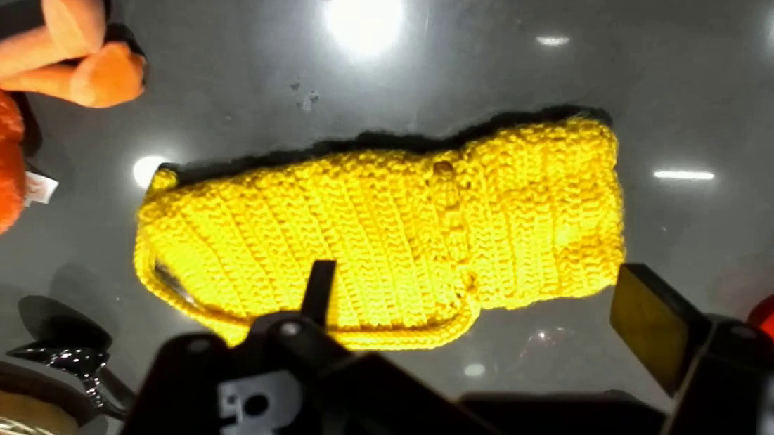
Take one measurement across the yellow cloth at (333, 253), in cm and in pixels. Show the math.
Real span ≈ 30.8 cm
Endpoints: (139, 277), (621, 218)
Span in pixels = √((621 − 139)² + (277 − 218)²) = 486 px
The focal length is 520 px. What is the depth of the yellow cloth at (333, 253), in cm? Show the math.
Depth = focal length × real span ÷ span in pixels = 520 × 30.8 ÷ 486 = 33.0 cm
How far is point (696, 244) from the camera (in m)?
0.36
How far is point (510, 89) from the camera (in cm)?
28.2
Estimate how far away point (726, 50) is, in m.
0.27
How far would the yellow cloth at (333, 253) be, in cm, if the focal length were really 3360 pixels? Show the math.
Depth = focal length × real span ÷ span in pixels = 3360 × 30.8 ÷ 486 = 212.9 cm
